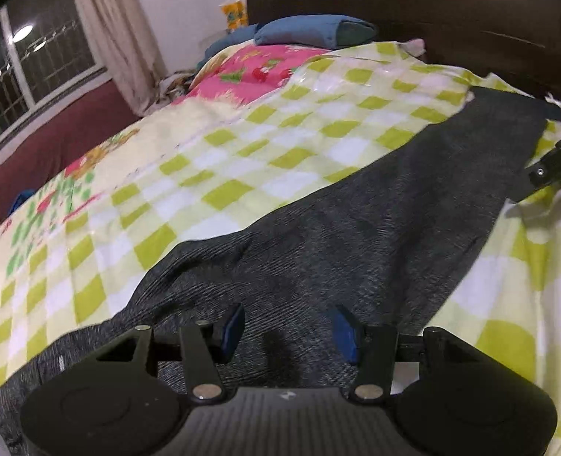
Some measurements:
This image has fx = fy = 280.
Prompt: How far apart are the point at (81, 305) and the point at (245, 116) in real space, point to point? No need to be exact.
Response: ~20 inches

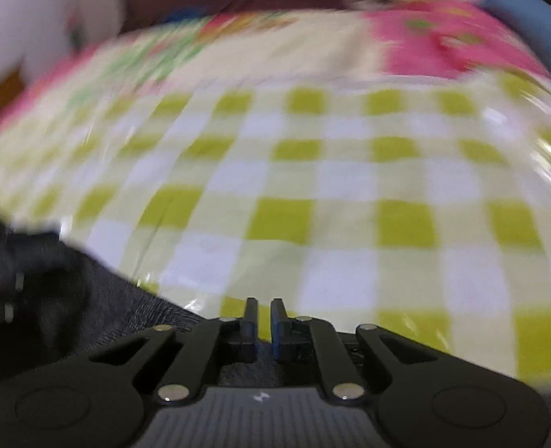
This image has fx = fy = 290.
Prompt: How far apart are the point at (154, 241) and the point at (368, 8) in real space, point to point? No need to be exact.
Response: ~72 inches

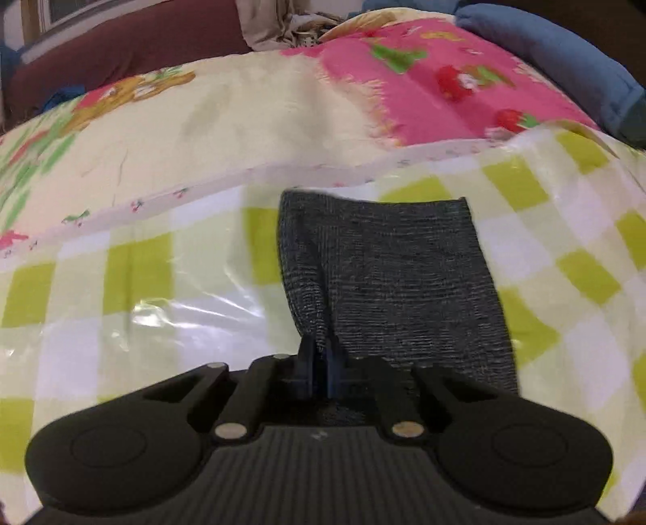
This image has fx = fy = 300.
Prompt: How far apart are the point at (296, 44) and the point at (416, 118) in real space, point to point? No need to be exact.
Response: ~57 inches

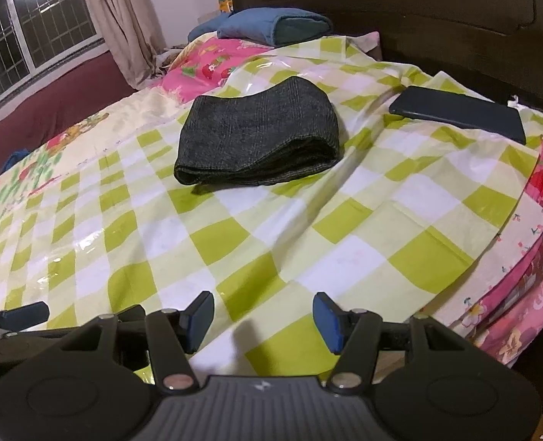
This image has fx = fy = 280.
Prompt: How far apart are the point at (263, 191) and the point at (247, 330) in real space, point to point? No need to be exact.
Response: ~8 inches

